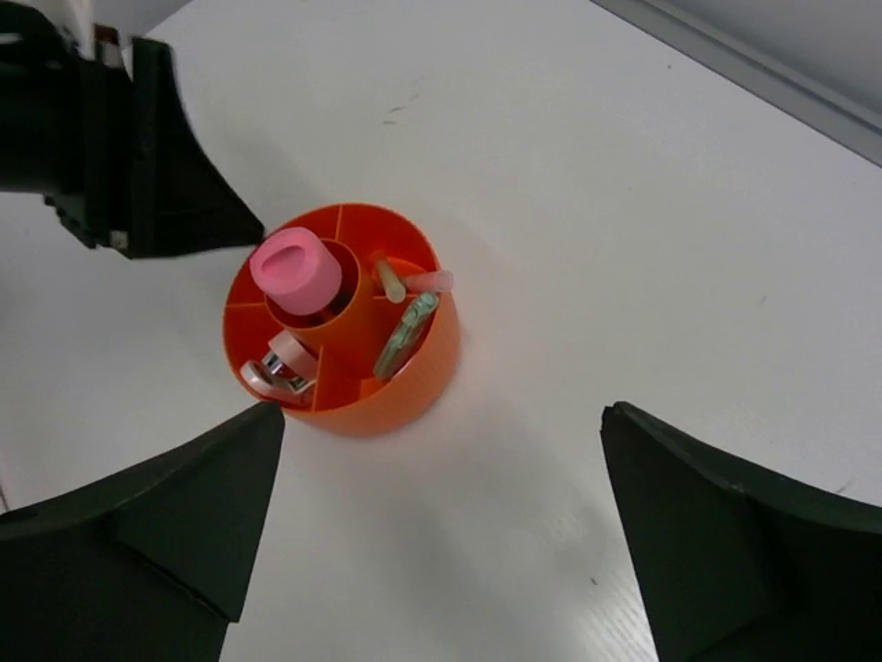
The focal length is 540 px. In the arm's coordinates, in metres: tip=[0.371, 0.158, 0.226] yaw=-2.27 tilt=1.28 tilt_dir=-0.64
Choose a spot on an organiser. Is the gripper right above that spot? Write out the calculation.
Organiser: pixel (356, 406)
Where the gripper would land: (518, 511)
Error right in the picture ≈ -0.083 m
Error up in the picture ≈ 0.052 m
Picture right, in the arm's axes = (cos(yaw), sin(yaw)) = (cos(-2.27), sin(-2.27)) = (-0.644, -0.765)
Picture up, in the arm's axes = (-sin(yaw), cos(yaw)) = (0.765, -0.644)
Move = error right × picture right + error up × picture up = -0.083 × (-0.644, -0.765) + 0.052 × (0.765, -0.644) = (0.093, 0.030) m
New position = tip + move = (0.371, 0.158) + (0.093, 0.030) = (0.464, 0.188) m
Distance to move = √(0.093² + 0.030²) = 0.098 m
Lined up (within 0.02 m)? 0.098 ≥ 0.02, so no
